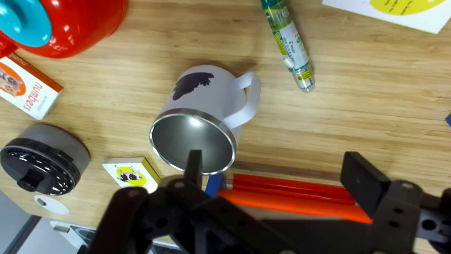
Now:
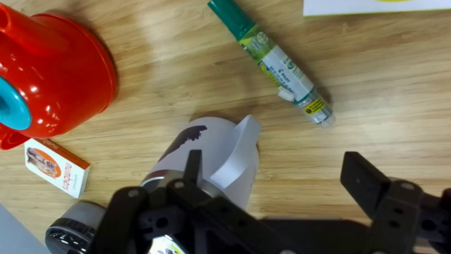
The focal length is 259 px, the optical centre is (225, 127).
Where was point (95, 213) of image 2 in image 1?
[59, 137]
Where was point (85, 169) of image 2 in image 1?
[58, 92]
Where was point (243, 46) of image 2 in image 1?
[268, 14]
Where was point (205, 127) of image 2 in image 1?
[212, 75]
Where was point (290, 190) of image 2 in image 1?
[259, 135]
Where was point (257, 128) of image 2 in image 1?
[260, 84]
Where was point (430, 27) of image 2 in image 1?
[396, 35]
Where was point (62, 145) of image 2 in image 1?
[31, 63]
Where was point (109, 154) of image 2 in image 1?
[91, 81]
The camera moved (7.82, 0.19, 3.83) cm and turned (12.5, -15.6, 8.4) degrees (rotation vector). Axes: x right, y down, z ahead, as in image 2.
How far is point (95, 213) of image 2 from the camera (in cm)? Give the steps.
Match in image 1: (59, 137)
Lens distortion: small
Corrected for the turn = (59, 137) rotated by (-12.5, 15.6, -8.4) degrees = (148, 208)
Shift in x = 148 − 95 = 53 px
Pixels from centre = 148 − 225 = -77 px
Depth = (focal length × move right − pixels from centre × move ahead) / shift = (259 × 7.82 − (-77) × 3.83) / 53 = (2025.38 − (-294.91)) / 53 = 2320.29 / 53 = 43.8 cm
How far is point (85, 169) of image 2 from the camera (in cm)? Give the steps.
Match in image 1: (58, 92)
Lens distortion: small
Corrected for the turn = (58, 92) rotated by (-12.5, 15.6, -8.4) degrees = (145, 167)
Shift in x = 145 − 85 = 60 px
Pixels from centre = 145 − 225 = -80 px
Depth = (focal length × move right − pixels from centre × move ahead) / shift = (259 × 7.82 − (-80) × 3.83) / 60 = (2025.38 − (-306.4)) / 60 = 2331.78 / 60 = 38.9 cm
